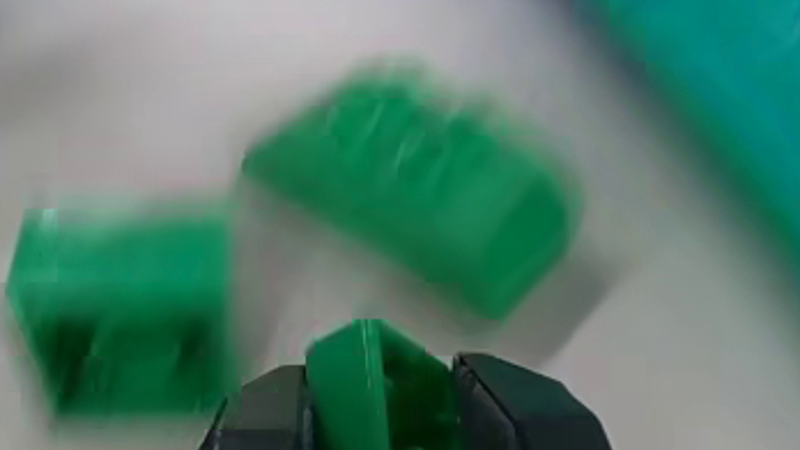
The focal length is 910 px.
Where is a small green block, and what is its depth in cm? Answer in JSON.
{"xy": [421, 171], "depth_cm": 16.8}
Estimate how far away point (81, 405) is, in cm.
14.6
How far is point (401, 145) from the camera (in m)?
0.172
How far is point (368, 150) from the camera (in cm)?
17.2
